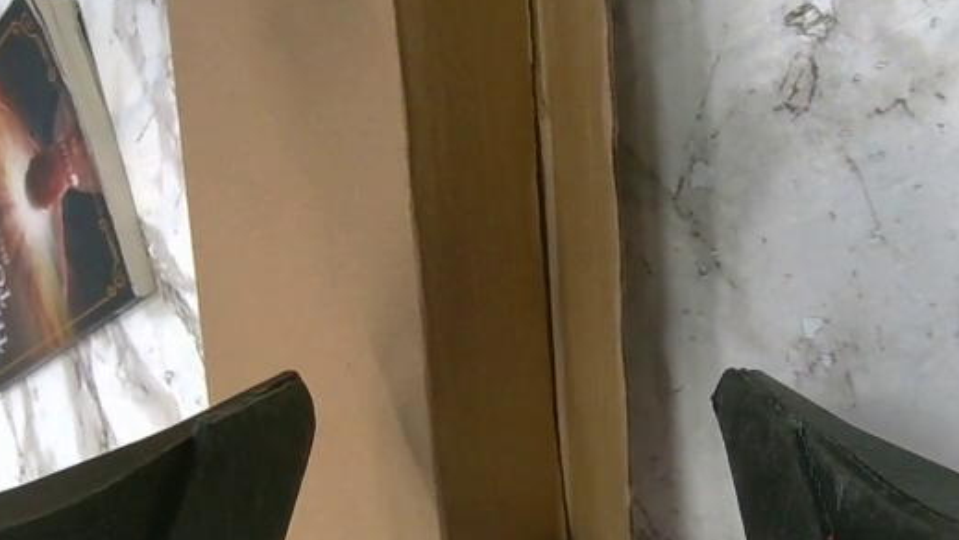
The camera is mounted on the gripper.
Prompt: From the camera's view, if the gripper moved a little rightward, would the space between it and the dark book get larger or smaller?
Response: larger

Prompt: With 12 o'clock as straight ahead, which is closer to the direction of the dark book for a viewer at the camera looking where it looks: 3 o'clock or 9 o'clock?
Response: 9 o'clock

